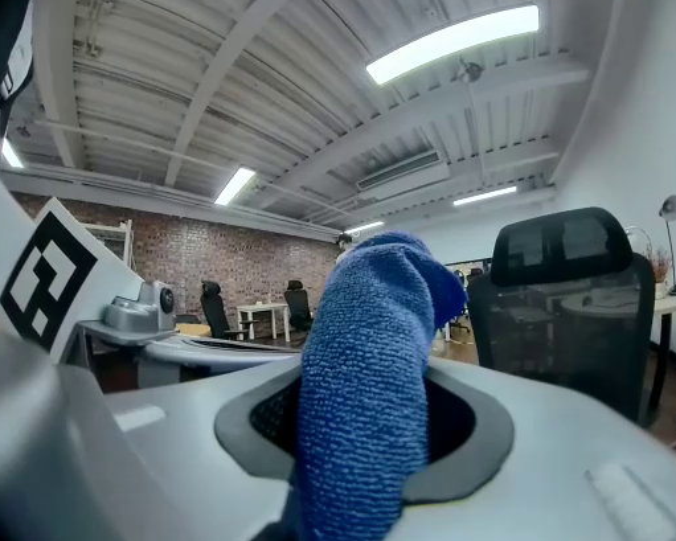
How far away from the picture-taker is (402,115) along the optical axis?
1.77m

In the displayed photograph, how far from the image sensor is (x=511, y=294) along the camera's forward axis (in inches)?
16.67

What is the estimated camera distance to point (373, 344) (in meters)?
0.06

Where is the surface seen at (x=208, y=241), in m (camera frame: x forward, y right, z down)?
(3.393, -2.399, -0.501)

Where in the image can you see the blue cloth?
(369, 412)

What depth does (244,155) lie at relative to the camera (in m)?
2.54

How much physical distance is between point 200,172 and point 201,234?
43.55 inches

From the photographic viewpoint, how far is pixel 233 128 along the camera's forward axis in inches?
79.71

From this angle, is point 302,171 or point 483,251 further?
point 483,251

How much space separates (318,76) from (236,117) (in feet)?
3.49

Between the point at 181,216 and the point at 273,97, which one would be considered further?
the point at 181,216

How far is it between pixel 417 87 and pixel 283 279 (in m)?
4.22

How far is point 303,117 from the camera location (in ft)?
6.58

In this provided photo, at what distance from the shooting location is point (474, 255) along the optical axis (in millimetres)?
4057

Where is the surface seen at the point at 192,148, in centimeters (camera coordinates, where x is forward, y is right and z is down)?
(218.6, -205.1, -161.1)

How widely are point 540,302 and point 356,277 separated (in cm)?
58.4

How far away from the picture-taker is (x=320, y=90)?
1656 millimetres

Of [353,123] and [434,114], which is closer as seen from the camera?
[434,114]
